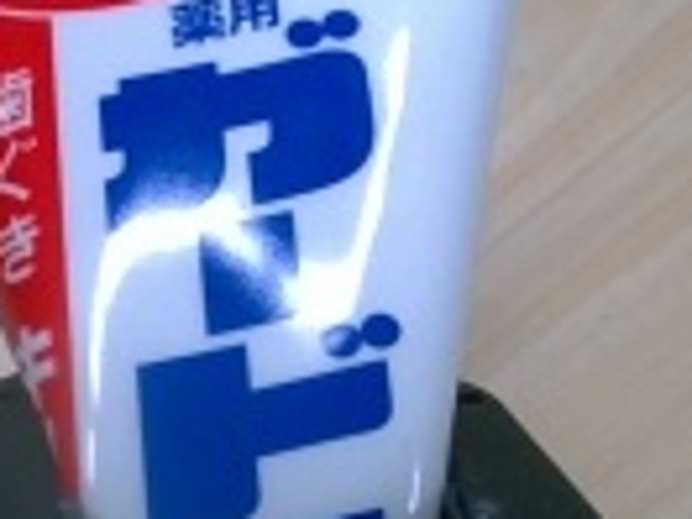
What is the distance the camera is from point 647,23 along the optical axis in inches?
10.33

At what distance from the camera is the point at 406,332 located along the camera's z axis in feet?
0.279

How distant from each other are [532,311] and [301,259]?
0.151 m

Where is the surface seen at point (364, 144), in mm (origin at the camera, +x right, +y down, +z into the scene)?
(1, -8, 84)

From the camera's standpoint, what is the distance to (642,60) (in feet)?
0.848

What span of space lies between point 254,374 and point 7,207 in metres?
0.021

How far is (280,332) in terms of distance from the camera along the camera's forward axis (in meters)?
0.082

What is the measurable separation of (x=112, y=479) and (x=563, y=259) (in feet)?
0.546

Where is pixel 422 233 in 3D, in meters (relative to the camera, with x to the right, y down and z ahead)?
(0.005, -0.002, 0.086)

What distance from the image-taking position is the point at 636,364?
0.231 metres

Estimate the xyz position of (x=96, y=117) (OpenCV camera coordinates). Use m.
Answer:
(-0.018, -0.010, 0.080)

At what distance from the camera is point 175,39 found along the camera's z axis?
81 mm

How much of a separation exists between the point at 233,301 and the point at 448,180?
1.8 centimetres

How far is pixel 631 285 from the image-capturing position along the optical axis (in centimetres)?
23.7

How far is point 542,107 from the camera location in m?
0.247

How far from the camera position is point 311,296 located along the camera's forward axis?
83mm
